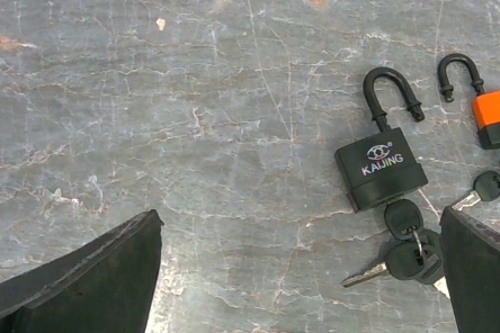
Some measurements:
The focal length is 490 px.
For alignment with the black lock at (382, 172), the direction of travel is right.
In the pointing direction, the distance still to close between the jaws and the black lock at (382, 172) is 5.3 in.
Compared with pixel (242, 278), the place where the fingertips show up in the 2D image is higher.
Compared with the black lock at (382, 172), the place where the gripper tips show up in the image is lower.
